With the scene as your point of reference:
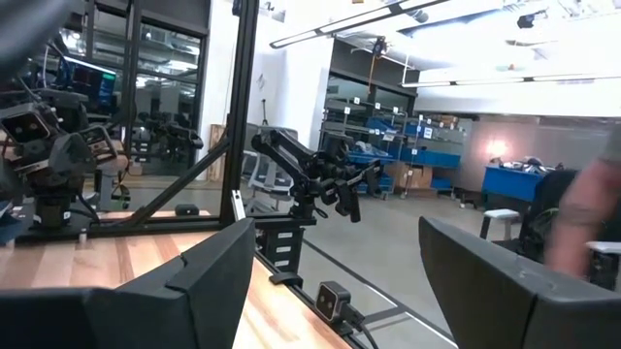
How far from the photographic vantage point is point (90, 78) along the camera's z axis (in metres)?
2.915

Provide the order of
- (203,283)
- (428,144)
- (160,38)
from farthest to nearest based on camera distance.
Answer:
(428,144) > (160,38) > (203,283)

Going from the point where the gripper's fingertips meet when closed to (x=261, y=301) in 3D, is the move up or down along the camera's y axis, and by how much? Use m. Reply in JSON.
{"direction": "down", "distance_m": 0.184}

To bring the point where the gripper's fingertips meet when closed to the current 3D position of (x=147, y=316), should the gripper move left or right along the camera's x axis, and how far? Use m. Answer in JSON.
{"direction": "left", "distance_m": 0.035}

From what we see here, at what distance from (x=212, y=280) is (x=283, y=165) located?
83.1 cm

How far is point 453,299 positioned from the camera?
0.086 m

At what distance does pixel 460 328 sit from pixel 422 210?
5.201 m

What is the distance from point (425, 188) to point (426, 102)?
4.709ft

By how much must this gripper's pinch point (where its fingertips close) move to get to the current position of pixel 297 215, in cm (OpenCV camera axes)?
(-5.7, 9.8, 85.0)

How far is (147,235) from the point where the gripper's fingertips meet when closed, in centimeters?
72.4

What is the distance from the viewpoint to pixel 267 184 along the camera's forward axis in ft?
10.404

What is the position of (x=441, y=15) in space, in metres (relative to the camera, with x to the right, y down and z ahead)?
(1.479, -1.849, 3.562)

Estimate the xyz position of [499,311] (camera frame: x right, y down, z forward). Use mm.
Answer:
(41, 29, 68)

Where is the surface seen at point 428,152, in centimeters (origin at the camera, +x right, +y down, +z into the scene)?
(190.2, -40.7, 515.6)

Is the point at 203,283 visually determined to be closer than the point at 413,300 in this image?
Yes

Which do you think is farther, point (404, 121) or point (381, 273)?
point (404, 121)

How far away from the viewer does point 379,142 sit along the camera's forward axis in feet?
17.085

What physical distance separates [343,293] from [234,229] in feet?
1.347

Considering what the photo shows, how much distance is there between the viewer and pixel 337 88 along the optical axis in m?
4.989

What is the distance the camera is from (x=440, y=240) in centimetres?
9.1

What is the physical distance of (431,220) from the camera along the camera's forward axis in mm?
99

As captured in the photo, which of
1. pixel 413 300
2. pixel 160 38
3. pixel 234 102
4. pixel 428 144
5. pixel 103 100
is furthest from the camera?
pixel 428 144

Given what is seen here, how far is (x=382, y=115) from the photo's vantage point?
17.007 ft

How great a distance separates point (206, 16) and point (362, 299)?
4062mm

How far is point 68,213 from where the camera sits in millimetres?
641

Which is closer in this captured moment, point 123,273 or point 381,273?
point 123,273

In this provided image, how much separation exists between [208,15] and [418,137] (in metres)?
3.636
